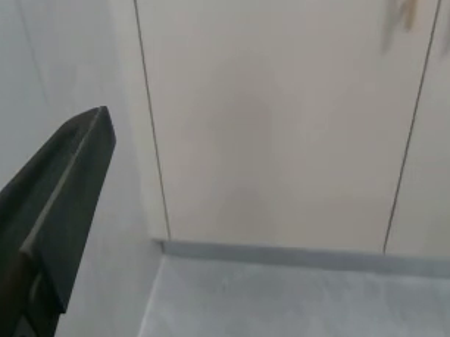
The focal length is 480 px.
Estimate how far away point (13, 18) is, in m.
0.432
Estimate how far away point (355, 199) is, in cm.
78.8
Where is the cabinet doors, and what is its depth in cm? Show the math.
Location: (288, 18)
Endpoints: (144, 61), (422, 61)
Apparent size = 422 - 144 = 278 px
Actual size ≈ 38.2 cm
Distance = focal length * actual size / apparent size = 480 * 38.2 / 278 = 66.0 cm
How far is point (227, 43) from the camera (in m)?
0.649
